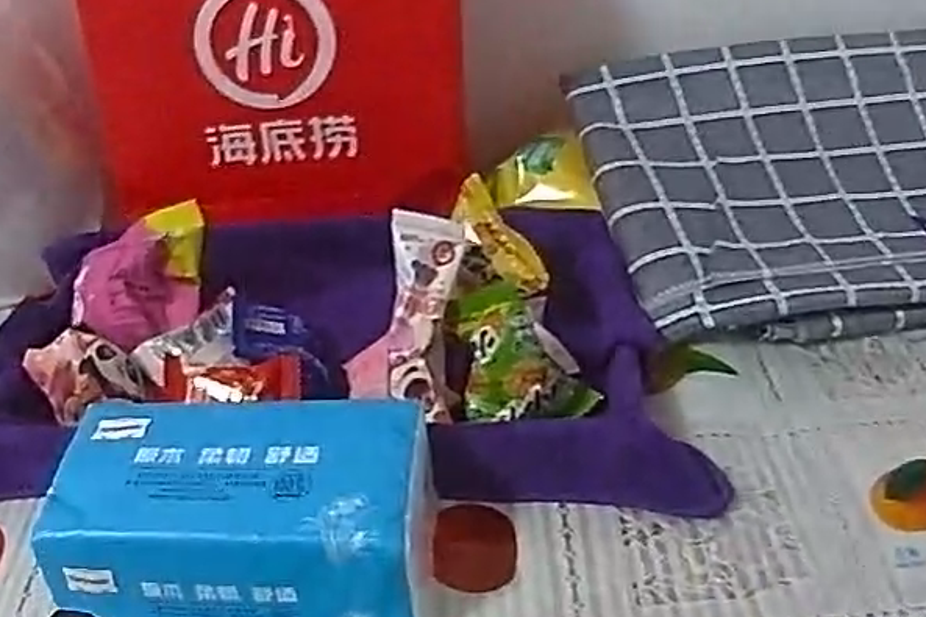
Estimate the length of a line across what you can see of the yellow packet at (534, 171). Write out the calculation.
Actual size ≈ 6.3 cm
Edge pixels: (492, 171), (591, 171)
Apparent size = 591 - 492 = 99 px
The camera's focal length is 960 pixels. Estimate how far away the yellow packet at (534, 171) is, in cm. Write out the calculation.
Distance from the camera = focal length × actual size / apparent size = 960 × 6.3 / 99 = 61.1 cm
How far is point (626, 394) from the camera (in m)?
0.44
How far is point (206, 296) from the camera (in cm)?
58.2
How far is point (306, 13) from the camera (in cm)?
51.8
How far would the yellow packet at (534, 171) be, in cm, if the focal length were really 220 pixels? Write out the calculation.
Distance from the camera = focal length × actual size / apparent size = 220 × 6.3 / 99 = 14.0 cm
